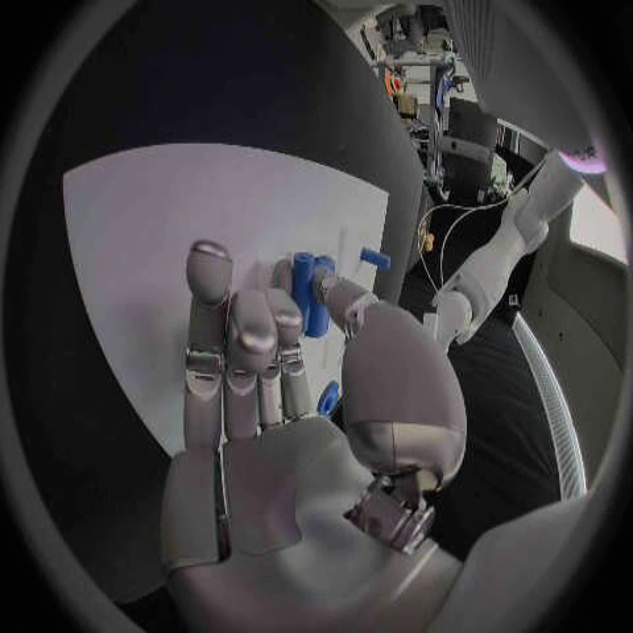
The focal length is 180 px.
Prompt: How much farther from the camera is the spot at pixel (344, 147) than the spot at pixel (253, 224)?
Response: 0.044m

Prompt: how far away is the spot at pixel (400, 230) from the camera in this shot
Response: 0.413m

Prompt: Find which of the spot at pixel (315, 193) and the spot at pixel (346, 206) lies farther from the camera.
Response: the spot at pixel (346, 206)

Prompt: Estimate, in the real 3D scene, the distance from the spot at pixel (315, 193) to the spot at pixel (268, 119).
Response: 0.070m

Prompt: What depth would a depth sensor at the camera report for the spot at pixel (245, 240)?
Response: 0.116m

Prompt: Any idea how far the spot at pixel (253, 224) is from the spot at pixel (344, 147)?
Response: 0.133m

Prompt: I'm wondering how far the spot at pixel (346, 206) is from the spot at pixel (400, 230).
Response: 0.301m

